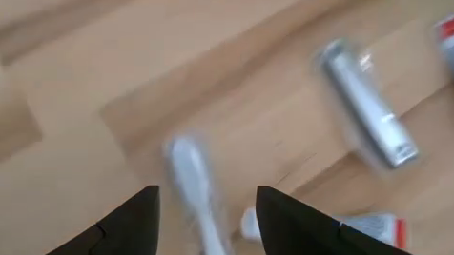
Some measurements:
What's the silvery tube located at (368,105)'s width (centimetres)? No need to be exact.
approximately 2 cm
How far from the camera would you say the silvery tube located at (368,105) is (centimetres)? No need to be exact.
approximately 18 cm
